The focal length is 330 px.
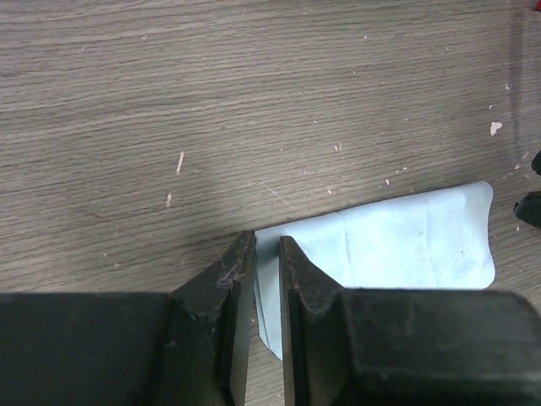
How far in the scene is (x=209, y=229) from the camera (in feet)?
0.496

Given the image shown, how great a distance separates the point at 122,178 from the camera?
0.466 feet

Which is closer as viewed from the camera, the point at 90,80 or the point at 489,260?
the point at 90,80

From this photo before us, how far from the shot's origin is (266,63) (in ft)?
0.527

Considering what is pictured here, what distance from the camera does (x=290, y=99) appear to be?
163 mm

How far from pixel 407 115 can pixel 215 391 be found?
0.168m

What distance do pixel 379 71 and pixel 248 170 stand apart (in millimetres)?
91

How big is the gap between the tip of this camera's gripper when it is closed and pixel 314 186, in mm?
39

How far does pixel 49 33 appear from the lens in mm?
136

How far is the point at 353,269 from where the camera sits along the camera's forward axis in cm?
16.9

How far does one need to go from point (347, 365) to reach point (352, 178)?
0.465 ft

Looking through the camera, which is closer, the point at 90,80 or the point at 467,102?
the point at 90,80

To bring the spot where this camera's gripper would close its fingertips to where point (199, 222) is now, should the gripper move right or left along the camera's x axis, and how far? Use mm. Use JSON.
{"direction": "left", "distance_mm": 30}

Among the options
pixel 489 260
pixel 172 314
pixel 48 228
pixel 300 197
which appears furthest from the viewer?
pixel 489 260

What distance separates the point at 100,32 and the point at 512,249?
0.817 feet

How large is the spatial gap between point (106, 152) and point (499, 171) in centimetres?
21.5

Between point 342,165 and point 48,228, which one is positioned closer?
point 48,228

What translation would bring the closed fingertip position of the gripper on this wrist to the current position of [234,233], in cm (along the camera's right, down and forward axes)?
(-1.4, -0.4, 0.5)

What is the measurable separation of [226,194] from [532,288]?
19.6 cm

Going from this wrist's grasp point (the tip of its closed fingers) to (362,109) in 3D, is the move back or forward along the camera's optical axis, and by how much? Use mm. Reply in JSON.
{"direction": "forward", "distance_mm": 24}

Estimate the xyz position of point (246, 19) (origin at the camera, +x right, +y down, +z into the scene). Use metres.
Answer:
(-0.012, -0.090, 0.158)

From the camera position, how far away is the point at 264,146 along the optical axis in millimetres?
159

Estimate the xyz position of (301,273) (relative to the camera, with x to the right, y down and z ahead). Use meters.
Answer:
(0.009, 0.020, 0.097)

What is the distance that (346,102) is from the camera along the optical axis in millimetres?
171

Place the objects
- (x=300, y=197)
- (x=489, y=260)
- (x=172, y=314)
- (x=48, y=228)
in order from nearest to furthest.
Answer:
(x=172, y=314), (x=48, y=228), (x=300, y=197), (x=489, y=260)

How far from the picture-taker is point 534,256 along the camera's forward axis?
0.202m

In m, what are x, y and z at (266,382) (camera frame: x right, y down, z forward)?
(-0.002, 0.085, 0.156)
